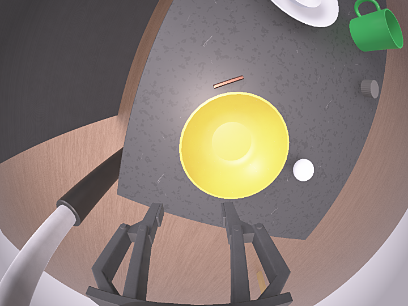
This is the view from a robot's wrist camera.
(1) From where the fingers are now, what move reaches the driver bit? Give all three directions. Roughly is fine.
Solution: Head 5 centimeters right, 11 centimeters up and 15 centimeters forward.
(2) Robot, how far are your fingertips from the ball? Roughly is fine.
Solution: About 23 centimeters from the ball.
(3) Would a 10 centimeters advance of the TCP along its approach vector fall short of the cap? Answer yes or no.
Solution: Yes
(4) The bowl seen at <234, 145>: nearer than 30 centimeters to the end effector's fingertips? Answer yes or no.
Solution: Yes
